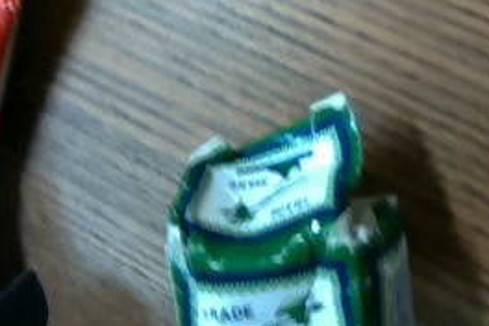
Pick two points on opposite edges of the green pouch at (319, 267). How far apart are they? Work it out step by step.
Physical span ≈ 3.3 cm
Edges: (175, 289), (406, 254)
Apparent span = √((406 - 175)² + (289 - 254)²) = 234 px
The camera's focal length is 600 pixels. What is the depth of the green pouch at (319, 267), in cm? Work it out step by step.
Depth = focal length × physical span / apparent span = 600 × 3.3 / 234 = 8.5 cm
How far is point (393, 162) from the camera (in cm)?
10.8
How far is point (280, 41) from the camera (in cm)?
11.2
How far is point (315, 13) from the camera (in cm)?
11.1
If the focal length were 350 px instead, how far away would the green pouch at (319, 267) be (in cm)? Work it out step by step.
Depth = focal length × physical span / apparent span = 350 × 3.3 / 234 = 4.9 cm
